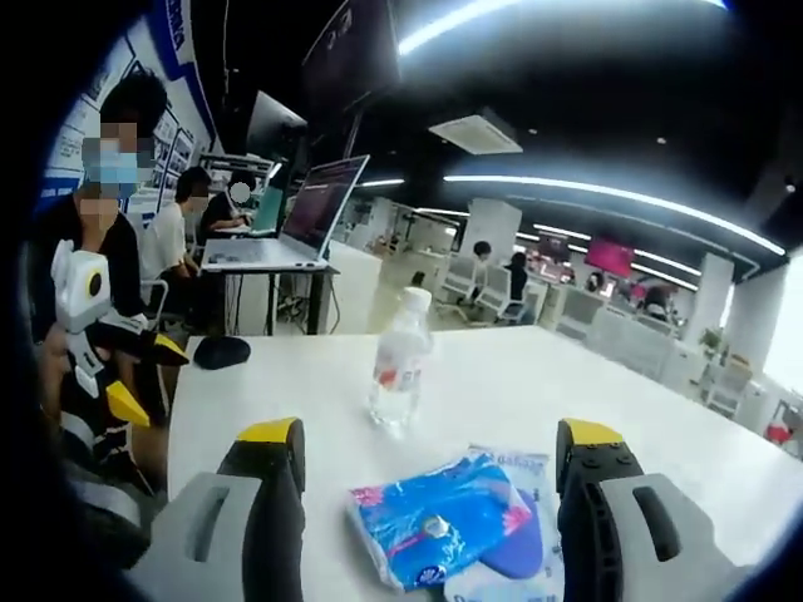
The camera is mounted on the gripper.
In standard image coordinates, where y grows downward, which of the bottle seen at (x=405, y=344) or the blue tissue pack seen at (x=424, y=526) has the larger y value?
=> The blue tissue pack
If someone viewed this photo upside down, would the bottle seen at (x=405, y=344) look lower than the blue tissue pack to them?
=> Yes
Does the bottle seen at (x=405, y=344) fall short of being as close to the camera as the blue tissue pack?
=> Yes
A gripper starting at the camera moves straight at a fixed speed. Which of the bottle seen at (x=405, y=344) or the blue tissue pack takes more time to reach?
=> The bottle
